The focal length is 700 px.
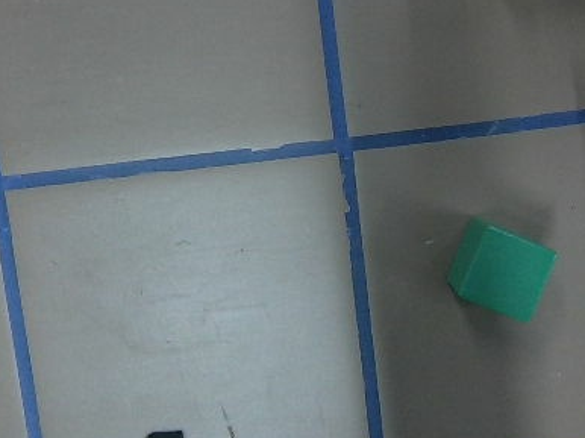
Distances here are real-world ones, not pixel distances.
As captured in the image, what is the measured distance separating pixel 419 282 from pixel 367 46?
6.61 inches

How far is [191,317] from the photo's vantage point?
503mm

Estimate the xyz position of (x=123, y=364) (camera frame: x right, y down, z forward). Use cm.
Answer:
(-11.9, 10.2, 51.0)

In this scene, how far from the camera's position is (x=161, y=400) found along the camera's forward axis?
513mm

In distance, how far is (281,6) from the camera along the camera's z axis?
470 mm

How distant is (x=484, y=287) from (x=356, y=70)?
16.7cm

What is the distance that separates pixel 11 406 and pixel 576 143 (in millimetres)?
439

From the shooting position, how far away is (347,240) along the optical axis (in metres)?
0.49

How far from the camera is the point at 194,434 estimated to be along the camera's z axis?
1.690ft

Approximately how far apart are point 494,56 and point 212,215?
22.2 centimetres

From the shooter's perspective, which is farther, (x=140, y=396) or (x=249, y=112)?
(x=140, y=396)

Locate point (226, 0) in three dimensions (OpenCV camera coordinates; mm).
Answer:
(-44, -147, 471)

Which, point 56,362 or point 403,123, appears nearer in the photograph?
point 403,123

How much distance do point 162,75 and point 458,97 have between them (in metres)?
0.20

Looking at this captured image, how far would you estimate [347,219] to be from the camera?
1.601 feet

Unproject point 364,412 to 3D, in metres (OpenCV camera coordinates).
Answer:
(0.052, 0.139, 0.507)

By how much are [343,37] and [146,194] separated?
173 mm

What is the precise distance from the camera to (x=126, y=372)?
51.1 cm

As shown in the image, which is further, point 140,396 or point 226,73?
point 140,396

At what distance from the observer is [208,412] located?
51.2 centimetres

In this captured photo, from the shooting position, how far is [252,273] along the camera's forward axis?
1.629ft
